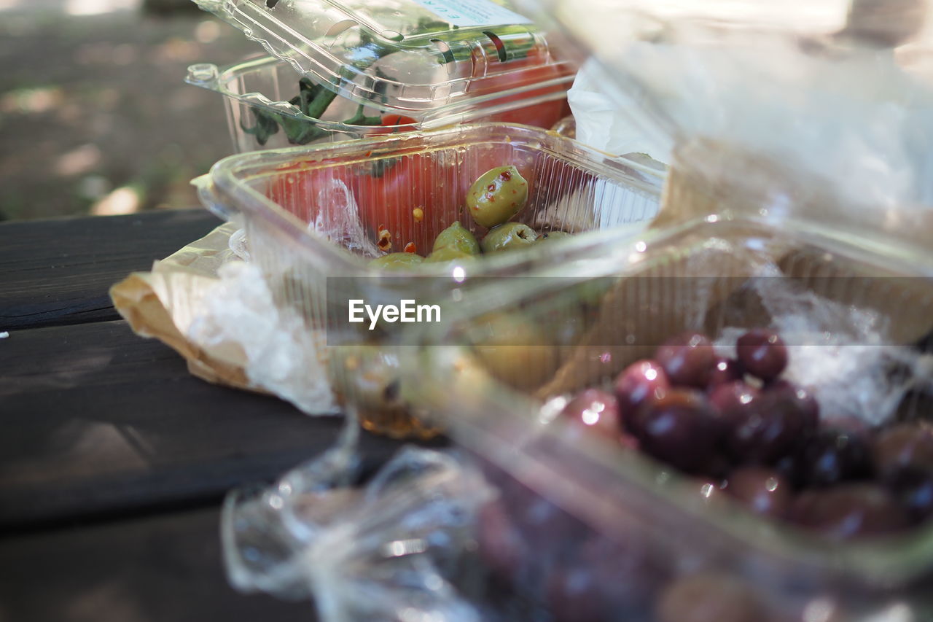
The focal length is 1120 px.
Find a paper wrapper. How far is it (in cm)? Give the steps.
Location: (227, 322)
Opposite edges: (133, 273), (338, 410)
Span in the image = sqrt((338 - 133)^2 + (410 - 273)^2) = 247 px
Real span ≈ 7.7 cm
Depth = focal length * real span / span in the image = 1120 * 7.7 / 247 = 34.9 cm
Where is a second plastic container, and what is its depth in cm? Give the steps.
Location: (410, 213)
Opposite edges: (256, 262), (660, 176)
Span in the image = sqrt((660 - 256)^2 + (262 - 176)^2) = 413 px
Real span ≈ 15.2 cm
Depth = focal length * real span / span in the image = 1120 * 15.2 / 413 = 41.2 cm
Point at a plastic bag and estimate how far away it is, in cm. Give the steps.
Location: (612, 117)
Opposite edges: (574, 82), (665, 162)
Span in the image = sqrt((665 - 574)^2 + (162 - 82)^2) = 121 px
Real span ≈ 4.9 cm
Depth = focal length * real span / span in the image = 1120 * 4.9 / 121 = 45.4 cm
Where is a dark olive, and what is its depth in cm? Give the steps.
Location: (849, 511)
Opposite edges: (791, 509), (907, 514)
Span in the image = sqrt((907 - 791)^2 + (514 - 509)^2) = 116 px
Real span ≈ 2.8 cm
Depth = focal length * real span / span in the image = 1120 * 2.8 / 116 = 27.0 cm
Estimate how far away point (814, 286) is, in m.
0.345
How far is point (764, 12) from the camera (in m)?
0.364
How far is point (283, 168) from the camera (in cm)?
40.3
